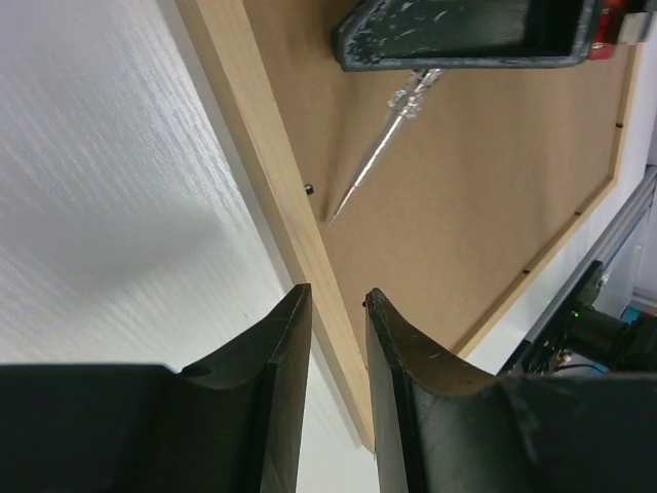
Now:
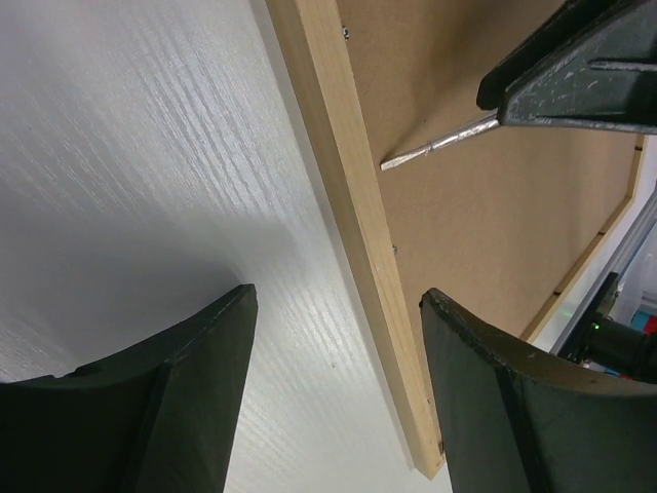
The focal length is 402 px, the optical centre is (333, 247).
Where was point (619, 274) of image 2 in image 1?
[604, 263]
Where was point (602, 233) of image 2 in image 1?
[579, 213]
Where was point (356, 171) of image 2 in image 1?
[241, 86]
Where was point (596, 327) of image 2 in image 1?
[576, 315]
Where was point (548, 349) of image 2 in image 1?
[519, 336]
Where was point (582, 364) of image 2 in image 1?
[561, 353]
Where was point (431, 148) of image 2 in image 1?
moved
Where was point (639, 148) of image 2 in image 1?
[619, 125]
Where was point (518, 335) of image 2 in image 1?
[479, 315]
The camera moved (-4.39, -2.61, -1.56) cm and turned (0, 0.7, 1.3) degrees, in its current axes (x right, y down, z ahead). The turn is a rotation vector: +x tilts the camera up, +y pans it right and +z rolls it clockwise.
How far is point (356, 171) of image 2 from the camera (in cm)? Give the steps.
Match in image 1: (241, 86)
Lens distortion: small
Without the rotation = (241, 86) rotated by (0, -0.7, -1.3) degrees = (232, 88)
Parallax in x = 232 - 356 = -124 px
Pixels from centre = 232 - 333 = -101 px
Depth = (focal length · move right - pixels from centre · move ahead) / parallax = (402 · (-4.39) - (-101) · (-1.56)) / (-124) = (-1764.78 - 157.56) / (-124) = -1922.34 / (-124) = 15.5 cm
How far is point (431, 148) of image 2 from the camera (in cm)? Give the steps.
Match in image 1: it moved, so can't triangulate
Depth ≈ 18.5 cm
